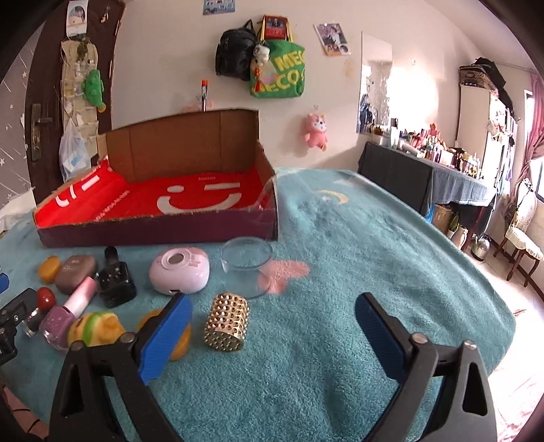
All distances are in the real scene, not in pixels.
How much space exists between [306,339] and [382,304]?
0.072 metres

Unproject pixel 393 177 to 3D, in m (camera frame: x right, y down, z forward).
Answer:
(0.736, -0.353, 1.078)

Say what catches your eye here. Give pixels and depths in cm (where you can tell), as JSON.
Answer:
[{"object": "dark cluttered side table", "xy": [425, 177], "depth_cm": 83.7}, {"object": "gold studded cylinder", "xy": [227, 323], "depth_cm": 10.8}, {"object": "glass dish", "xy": [247, 258]}]

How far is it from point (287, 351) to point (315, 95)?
1449 mm

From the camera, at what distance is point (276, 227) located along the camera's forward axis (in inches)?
8.27

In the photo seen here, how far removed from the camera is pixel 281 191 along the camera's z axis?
349 mm

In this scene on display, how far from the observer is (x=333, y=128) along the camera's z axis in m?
1.270

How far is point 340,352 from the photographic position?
11.4 centimetres

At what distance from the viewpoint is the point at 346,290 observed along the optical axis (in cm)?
16.3

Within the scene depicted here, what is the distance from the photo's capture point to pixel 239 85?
103.0 centimetres

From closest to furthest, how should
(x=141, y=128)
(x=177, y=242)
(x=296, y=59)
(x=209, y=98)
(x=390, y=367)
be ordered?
1. (x=390, y=367)
2. (x=177, y=242)
3. (x=141, y=128)
4. (x=296, y=59)
5. (x=209, y=98)

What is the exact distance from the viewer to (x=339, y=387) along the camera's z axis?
0.093 metres

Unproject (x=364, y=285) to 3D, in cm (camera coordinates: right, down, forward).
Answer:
(8.1, 4.3, 16.8)

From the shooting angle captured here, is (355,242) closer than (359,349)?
No

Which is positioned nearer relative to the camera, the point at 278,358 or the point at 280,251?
the point at 278,358

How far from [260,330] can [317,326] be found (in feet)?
0.128

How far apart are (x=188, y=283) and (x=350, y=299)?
12.7 cm

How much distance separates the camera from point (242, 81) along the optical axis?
1.018 m
